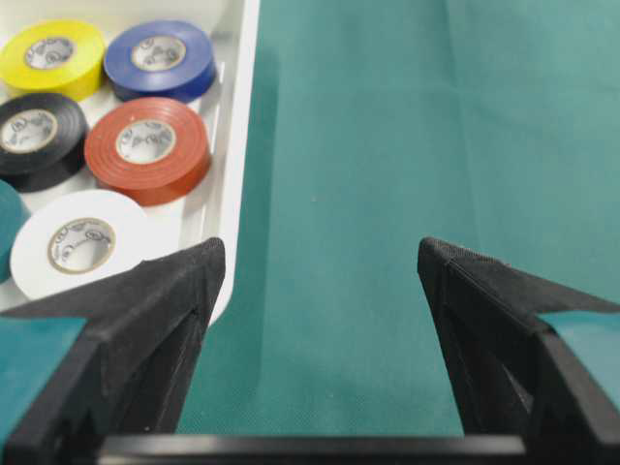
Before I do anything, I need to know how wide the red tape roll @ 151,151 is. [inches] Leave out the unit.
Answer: 2.8
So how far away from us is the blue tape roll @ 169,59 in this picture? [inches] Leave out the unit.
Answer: 16.7
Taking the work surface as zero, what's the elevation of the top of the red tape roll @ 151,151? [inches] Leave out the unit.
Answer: 0.9
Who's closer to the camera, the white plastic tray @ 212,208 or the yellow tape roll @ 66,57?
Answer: white plastic tray
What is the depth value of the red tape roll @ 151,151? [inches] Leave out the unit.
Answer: 15.6
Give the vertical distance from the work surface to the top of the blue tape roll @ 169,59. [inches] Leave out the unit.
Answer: 0.9
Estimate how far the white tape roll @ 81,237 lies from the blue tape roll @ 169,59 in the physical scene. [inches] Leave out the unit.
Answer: 5.7
